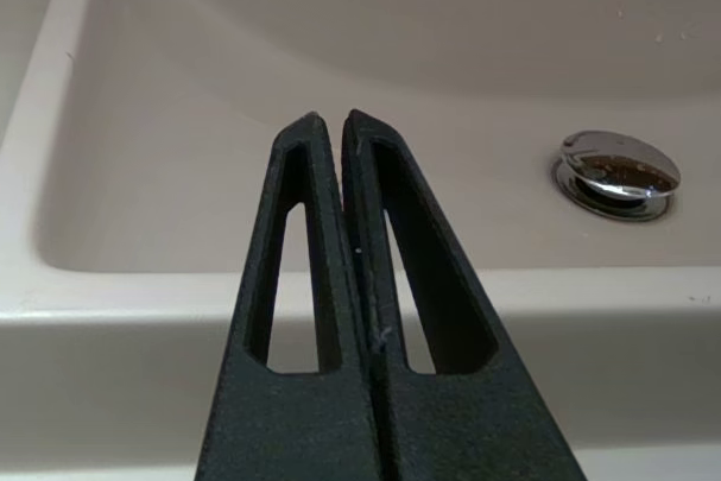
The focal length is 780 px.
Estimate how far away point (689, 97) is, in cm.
49.9
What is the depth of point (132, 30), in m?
0.365
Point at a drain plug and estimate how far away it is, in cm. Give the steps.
Location: (617, 173)
Edge pixels: (556, 158), (674, 193)
Apparent size = √((674 − 556)² + (193 − 158)²) = 123 px
Actual size ≈ 6.3 cm
Distance from the camera = focal length × actual size / apparent size = 780 × 6.3 / 123 = 40.0 cm
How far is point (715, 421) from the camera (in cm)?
21.5
